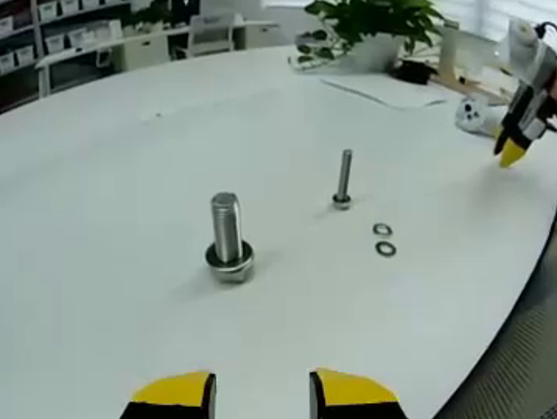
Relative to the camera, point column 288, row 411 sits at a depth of 16.9cm.
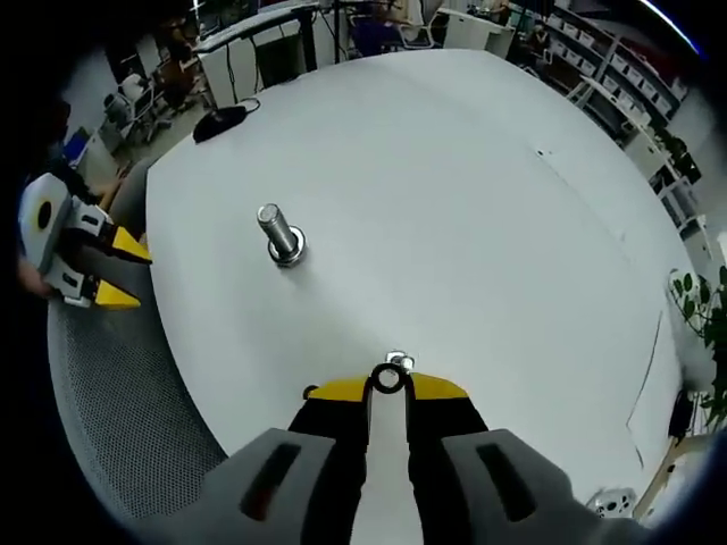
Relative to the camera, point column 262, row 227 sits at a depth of 16.5cm.
